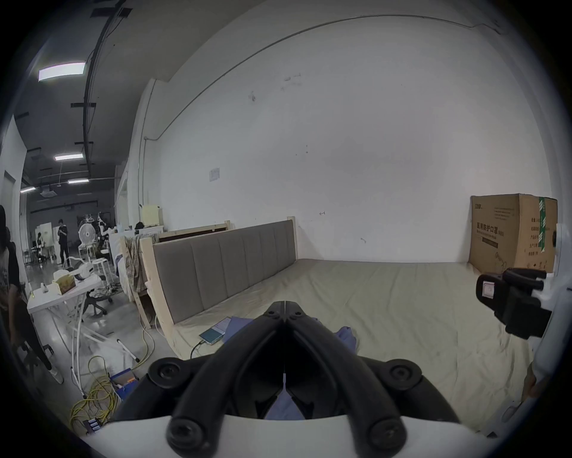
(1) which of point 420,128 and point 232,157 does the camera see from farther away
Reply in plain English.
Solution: I'd go with point 232,157.
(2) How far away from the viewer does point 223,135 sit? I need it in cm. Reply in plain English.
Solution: Looks like 188 cm.
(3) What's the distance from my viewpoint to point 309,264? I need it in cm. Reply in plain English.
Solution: Close to 131 cm.
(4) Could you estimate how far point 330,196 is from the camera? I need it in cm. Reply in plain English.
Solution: I'd say 134 cm.
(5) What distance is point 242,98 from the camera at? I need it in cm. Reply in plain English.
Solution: The depth is 167 cm.
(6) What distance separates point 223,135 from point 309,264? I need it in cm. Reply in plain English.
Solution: Looks like 187 cm.
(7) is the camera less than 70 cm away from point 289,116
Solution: no
